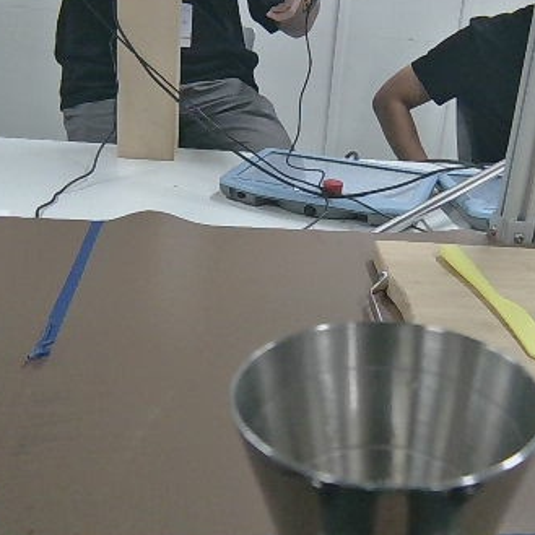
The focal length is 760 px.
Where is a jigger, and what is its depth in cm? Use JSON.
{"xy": [391, 434], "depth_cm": 21.2}
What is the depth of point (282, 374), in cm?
20.4
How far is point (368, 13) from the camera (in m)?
2.501
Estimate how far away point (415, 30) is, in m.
2.541
